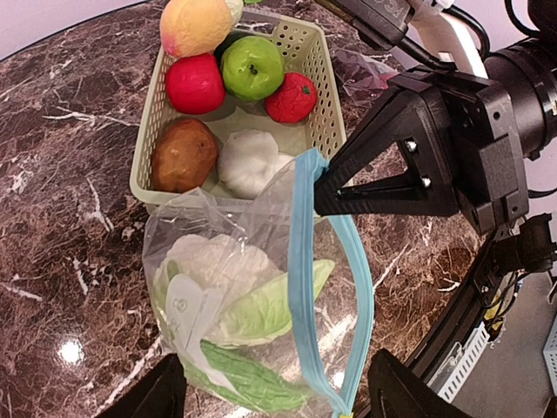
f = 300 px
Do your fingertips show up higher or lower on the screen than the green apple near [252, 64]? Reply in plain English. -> In the image, the fingertips appear lower than the green apple near [252, 64].
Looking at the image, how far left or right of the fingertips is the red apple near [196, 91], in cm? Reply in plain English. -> The left/right displacement of the red apple near [196, 91] relative to the tool tip is 8.5 cm left.
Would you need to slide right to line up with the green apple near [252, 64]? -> no
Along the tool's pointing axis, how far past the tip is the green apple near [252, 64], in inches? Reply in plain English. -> In the pointing direction, the distance still to close between the jaws and the green apple near [252, 64] is 10.5 in.
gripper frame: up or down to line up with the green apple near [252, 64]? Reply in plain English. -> To aim directly at the green apple near [252, 64], the end effector must shift, in its own frame, up.
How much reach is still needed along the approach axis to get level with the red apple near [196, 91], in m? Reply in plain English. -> The remaining forward travel before the fingers are even with the red apple near [196, 91] is 0.263 m.
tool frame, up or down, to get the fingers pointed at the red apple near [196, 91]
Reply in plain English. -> In the end effector's frame, the vertical direction toward the red apple near [196, 91] is up.
